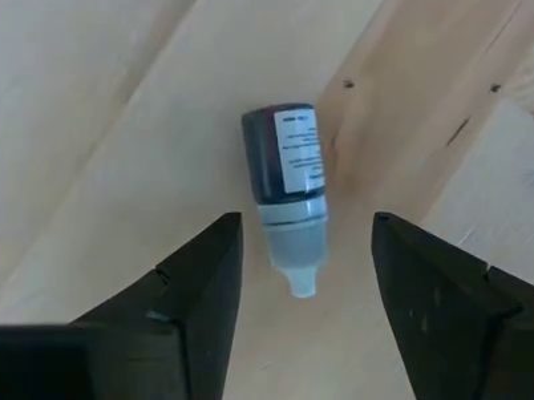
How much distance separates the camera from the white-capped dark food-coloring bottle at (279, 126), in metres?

0.103 metres.

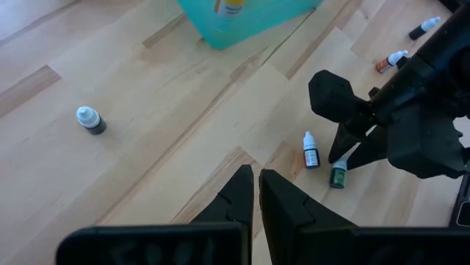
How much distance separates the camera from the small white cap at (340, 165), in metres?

0.309 metres.

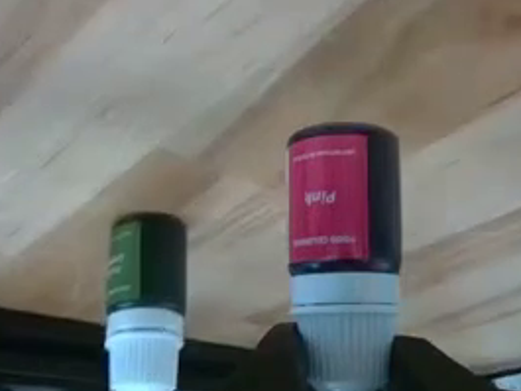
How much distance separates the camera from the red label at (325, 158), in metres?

0.098 metres.

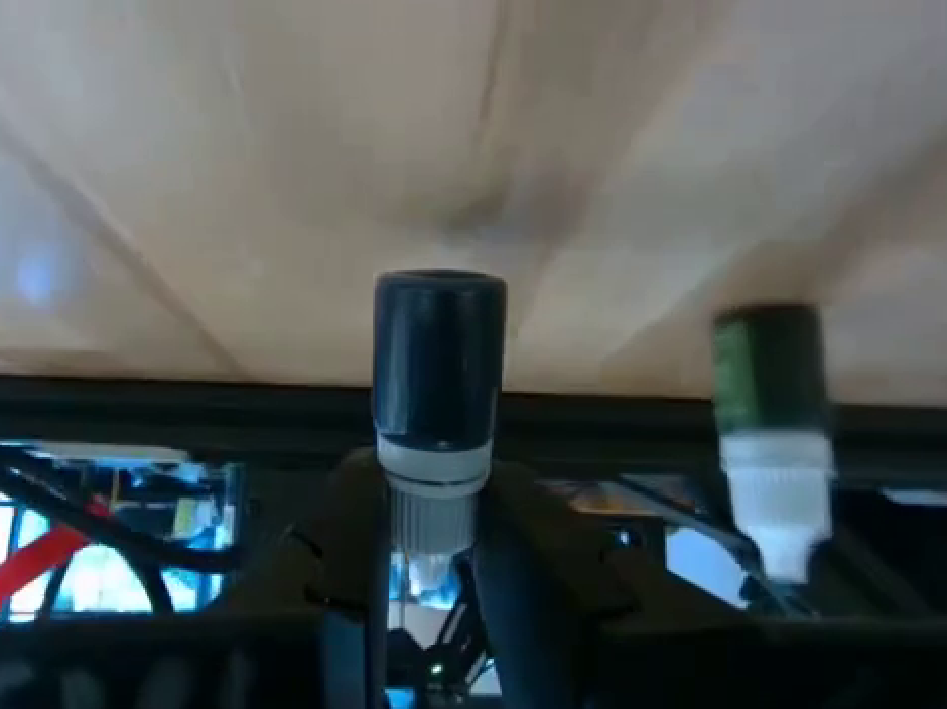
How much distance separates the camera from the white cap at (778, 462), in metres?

0.116 metres.

